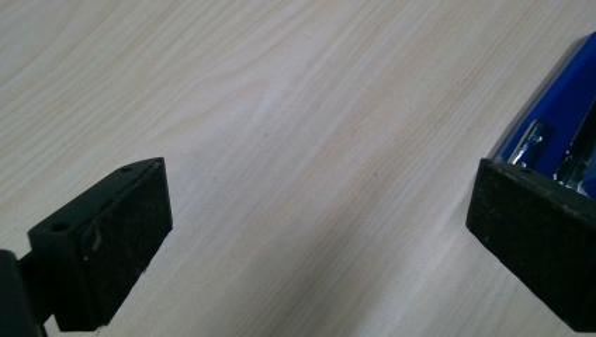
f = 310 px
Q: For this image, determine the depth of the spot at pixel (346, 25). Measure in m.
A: roughly 0.190m
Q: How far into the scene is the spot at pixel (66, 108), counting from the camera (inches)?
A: roughly 6.7in
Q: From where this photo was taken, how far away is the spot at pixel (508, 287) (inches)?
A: roughly 5.6in
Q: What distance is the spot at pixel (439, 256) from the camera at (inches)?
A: roughly 5.8in
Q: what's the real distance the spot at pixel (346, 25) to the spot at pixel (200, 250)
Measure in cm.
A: roughly 15.6cm
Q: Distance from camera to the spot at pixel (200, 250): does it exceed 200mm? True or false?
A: false
